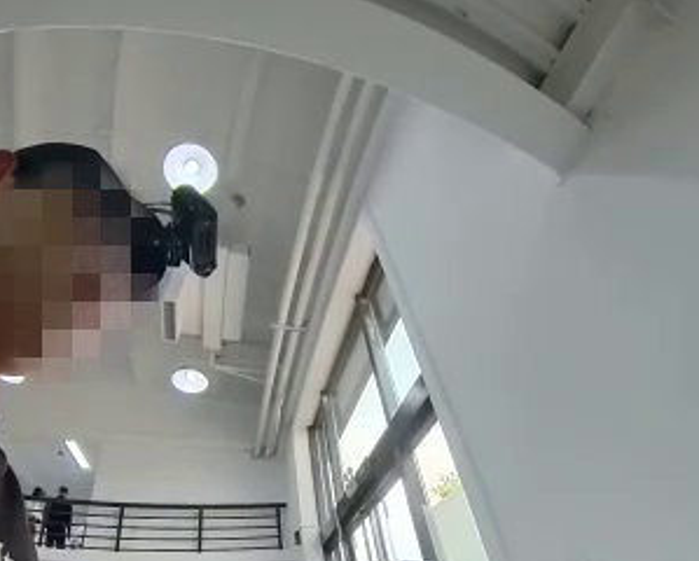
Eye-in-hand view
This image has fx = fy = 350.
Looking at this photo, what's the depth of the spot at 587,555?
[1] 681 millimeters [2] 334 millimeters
1
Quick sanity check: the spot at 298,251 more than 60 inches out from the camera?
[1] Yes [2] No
1
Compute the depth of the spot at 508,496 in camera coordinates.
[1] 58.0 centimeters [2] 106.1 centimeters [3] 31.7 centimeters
2
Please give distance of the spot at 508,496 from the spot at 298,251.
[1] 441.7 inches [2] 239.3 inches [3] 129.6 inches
3
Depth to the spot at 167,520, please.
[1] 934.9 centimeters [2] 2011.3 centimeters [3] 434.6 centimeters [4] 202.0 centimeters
3
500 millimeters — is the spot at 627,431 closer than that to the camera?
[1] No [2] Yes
1
